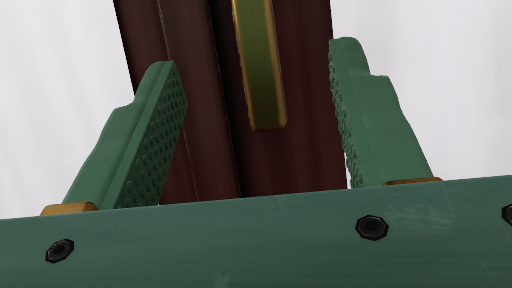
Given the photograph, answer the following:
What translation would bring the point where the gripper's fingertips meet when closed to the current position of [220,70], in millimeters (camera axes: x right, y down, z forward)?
(-20, -17, 84)

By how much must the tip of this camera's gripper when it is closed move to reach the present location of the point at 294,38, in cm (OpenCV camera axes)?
(2.2, -3.3, 7.4)

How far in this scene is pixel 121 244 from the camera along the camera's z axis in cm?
6.5

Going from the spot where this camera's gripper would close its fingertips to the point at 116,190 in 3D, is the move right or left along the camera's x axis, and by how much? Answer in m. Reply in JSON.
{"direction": "left", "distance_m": 0.033}

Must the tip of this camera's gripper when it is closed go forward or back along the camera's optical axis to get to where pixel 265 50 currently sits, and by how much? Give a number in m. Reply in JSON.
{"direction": "forward", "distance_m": 0.027}

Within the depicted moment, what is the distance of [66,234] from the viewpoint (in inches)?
2.70

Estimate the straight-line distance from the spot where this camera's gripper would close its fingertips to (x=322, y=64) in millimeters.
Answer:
87

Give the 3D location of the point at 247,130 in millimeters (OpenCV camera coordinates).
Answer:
(-5, -8, 242)

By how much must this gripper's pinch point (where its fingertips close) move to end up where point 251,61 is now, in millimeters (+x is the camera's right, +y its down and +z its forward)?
(-1, -10, 29)

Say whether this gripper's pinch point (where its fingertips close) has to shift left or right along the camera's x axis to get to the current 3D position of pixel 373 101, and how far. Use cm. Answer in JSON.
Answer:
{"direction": "right", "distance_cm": 3.2}

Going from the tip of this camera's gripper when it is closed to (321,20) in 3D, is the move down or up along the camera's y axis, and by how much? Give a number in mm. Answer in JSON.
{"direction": "up", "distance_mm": 42}

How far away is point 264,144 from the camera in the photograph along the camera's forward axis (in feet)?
0.80

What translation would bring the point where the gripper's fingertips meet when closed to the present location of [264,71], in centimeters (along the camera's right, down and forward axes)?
(0.5, -0.6, 2.9)

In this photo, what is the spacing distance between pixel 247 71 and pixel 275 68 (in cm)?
1.3

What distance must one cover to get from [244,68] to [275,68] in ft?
0.05

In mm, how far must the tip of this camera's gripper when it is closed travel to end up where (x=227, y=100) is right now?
90

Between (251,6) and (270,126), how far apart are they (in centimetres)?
5.4

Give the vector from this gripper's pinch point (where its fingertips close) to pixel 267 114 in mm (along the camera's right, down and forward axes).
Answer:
(6, 13, 35)

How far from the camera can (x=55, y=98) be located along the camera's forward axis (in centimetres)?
24.7

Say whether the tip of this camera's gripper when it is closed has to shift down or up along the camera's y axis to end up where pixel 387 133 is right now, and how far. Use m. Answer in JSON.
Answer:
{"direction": "down", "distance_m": 0.024}
